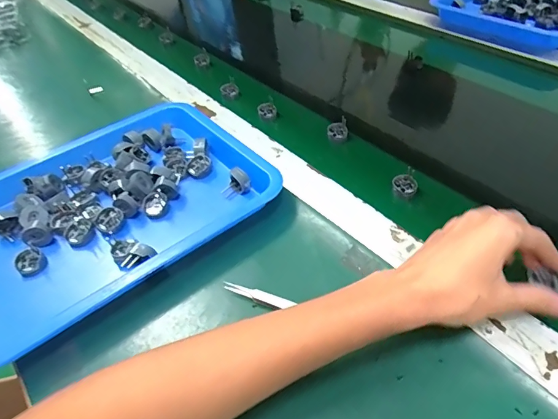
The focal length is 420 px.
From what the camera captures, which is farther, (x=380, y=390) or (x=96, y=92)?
(x=96, y=92)

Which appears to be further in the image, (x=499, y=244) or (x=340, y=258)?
(x=340, y=258)

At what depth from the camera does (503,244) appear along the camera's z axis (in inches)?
11.42

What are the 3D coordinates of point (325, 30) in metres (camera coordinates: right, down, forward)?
(0.154, -0.586, 1.379)

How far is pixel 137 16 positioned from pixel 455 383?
3.217 ft

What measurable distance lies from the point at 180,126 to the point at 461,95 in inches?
40.86

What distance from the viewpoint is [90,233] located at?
465 millimetres

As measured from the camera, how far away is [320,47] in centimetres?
141.1

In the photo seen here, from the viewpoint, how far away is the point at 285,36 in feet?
4.225

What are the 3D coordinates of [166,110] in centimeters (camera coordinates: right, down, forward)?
(-15.1, -13.4, 58.8)

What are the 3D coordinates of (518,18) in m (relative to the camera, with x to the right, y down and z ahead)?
(0.413, -0.330, 0.701)

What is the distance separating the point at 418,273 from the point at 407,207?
0.378 meters

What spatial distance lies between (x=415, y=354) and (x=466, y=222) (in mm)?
110

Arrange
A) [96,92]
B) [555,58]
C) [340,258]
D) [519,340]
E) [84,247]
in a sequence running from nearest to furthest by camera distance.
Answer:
[519,340]
[340,258]
[84,247]
[555,58]
[96,92]

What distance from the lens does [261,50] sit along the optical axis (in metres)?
1.376

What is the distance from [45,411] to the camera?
0.813 feet

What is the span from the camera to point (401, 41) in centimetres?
123.9

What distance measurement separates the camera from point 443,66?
1141 millimetres

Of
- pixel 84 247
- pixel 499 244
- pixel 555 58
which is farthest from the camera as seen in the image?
pixel 555 58

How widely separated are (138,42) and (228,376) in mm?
954

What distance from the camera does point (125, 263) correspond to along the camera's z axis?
16.01 inches

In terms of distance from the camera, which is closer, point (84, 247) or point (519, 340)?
point (519, 340)

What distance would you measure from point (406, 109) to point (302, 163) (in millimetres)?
864
